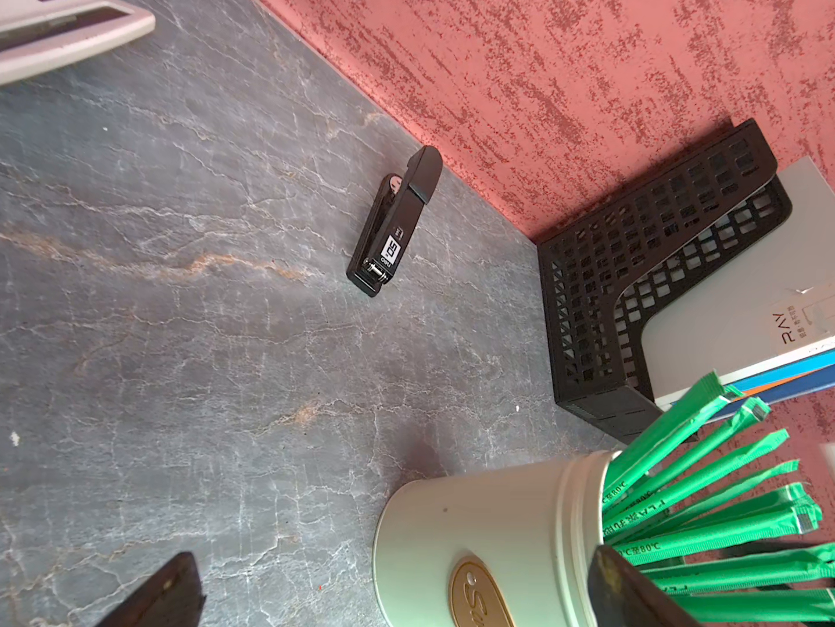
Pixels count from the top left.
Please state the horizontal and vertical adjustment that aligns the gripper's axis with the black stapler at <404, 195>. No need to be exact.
Right 10 millimetres and up 44 millimetres.
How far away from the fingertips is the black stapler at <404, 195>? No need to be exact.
304 millimetres.
